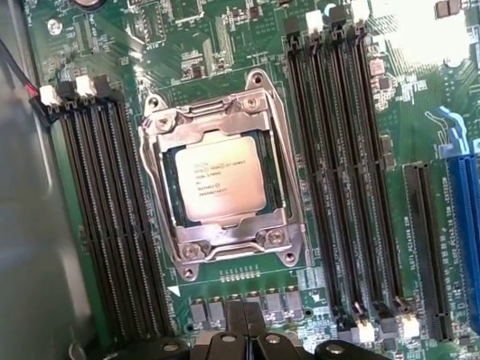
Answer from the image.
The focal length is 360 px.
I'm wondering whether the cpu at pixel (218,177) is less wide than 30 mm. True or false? false
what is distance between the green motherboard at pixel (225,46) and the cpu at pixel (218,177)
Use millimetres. 68 mm
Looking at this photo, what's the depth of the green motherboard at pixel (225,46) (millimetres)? 182 mm
